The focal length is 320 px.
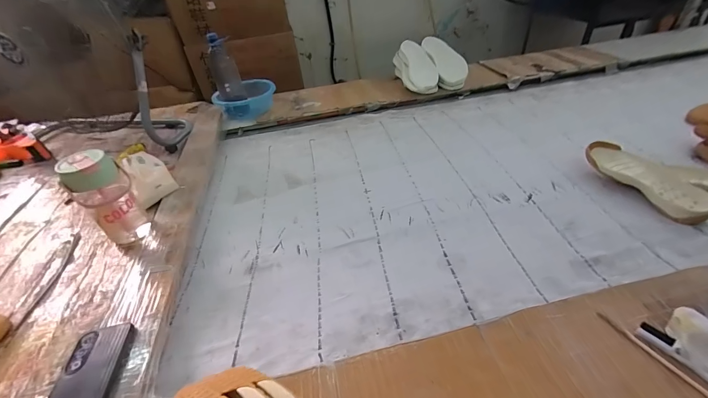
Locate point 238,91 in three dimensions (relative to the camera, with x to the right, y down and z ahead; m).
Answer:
(-0.400, -0.374, 1.099)

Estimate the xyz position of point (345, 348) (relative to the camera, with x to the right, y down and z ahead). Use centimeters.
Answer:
(-1.4, 23.1, 49.0)

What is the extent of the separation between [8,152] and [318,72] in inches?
72.51

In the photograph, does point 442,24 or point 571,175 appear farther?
point 442,24

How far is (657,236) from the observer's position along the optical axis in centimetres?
59.8

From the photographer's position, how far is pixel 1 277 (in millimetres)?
609

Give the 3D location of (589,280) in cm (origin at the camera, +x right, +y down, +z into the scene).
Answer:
(41.0, 14.2, 55.2)

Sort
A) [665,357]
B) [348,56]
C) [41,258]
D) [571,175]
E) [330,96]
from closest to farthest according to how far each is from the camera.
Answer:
[665,357]
[41,258]
[571,175]
[330,96]
[348,56]

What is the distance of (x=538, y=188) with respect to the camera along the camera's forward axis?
754 mm

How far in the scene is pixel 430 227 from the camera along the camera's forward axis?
2.201 ft

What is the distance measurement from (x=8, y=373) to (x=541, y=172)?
1.072 meters

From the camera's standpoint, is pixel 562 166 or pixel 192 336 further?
pixel 562 166

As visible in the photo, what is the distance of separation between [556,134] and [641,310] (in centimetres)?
57.8

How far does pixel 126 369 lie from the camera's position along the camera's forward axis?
44.4cm

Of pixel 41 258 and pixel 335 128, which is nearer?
pixel 41 258

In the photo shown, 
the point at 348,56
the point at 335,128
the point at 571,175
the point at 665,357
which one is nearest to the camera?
the point at 665,357

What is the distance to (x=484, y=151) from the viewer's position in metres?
0.875

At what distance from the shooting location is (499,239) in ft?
2.073

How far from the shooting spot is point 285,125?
3.656 ft

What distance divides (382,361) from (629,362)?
1.033 ft

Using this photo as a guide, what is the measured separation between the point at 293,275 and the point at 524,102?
100.6 cm

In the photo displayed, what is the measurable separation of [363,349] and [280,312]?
0.159m

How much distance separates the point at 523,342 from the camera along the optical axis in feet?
1.411
